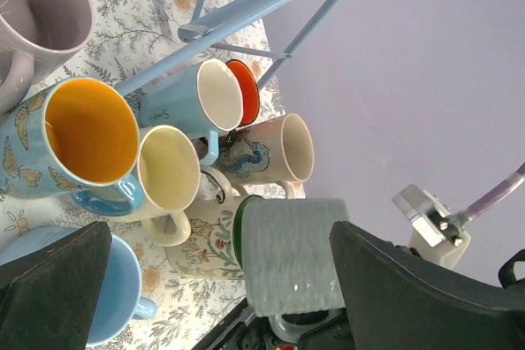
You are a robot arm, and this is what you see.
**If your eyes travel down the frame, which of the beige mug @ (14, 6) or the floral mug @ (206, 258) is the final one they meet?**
the floral mug

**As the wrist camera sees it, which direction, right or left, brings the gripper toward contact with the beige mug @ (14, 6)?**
left

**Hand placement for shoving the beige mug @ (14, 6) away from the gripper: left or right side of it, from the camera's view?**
right

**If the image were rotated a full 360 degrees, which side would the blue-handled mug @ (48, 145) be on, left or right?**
left

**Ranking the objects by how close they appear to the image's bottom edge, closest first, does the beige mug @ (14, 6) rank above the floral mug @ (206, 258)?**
no

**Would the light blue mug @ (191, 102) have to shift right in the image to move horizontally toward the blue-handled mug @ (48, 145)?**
no

